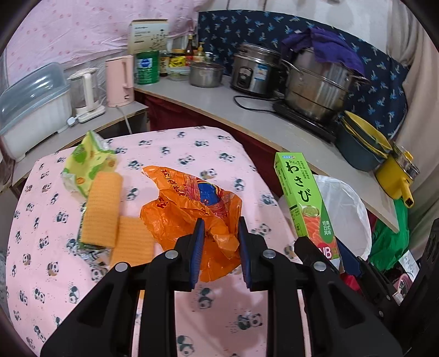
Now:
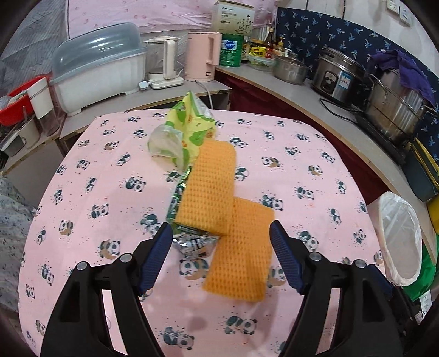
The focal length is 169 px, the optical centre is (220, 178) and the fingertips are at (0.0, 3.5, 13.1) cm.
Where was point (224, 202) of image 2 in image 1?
[109, 223]
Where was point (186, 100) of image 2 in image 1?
[85, 141]
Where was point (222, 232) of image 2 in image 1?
[109, 246]
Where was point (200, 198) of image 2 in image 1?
[92, 222]
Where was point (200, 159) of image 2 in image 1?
[91, 192]
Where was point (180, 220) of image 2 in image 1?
[83, 240]
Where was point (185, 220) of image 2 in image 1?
[84, 240]
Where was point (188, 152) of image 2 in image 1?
[83, 188]
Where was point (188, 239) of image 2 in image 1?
[87, 253]
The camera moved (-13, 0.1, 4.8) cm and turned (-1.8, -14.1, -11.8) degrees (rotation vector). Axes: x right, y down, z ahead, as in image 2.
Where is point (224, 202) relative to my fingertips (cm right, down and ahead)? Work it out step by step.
Same point in image 1: (109, 223)
Lens distortion: too large to triangulate
Depth ≈ 19.3 cm
Right of the camera = (x - centre x) * depth / focal length = (224 - 220) * 19.3 / 169 = 0.5 cm
Down from the camera = (y - centre y) * depth / focal length = (202 - 178) * 19.3 / 169 = 2.7 cm
From the fingertips = (right, down, depth) - fingertips = (0.5, 2.7, 19.3) - (0.0, 3.5, 13.1) = (0.5, -0.8, 6.2) cm
Would the fingertips close on that exact spot? no
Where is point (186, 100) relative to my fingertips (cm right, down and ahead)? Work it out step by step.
Same point in image 1: (85, 141)
Lens distortion: too large to triangulate
Depth ≈ 27.4 cm
Right of the camera ≈ -5.9 cm
Down from the camera ≈ -13.7 cm
From the fingertips = (right, down, depth) - fingertips = (-5.9, -13.7, 27.4) - (0.0, 3.5, 13.1) = (-5.9, -17.2, 14.3) cm
Would the fingertips close on that exact spot? no
